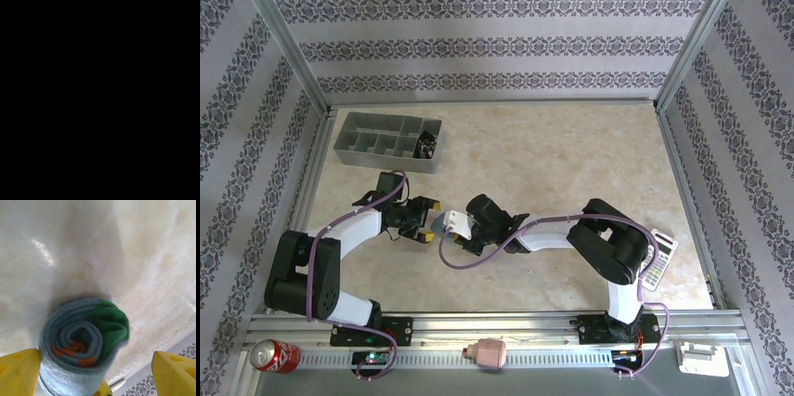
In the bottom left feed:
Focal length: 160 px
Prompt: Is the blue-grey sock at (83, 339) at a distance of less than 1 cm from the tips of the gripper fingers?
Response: no

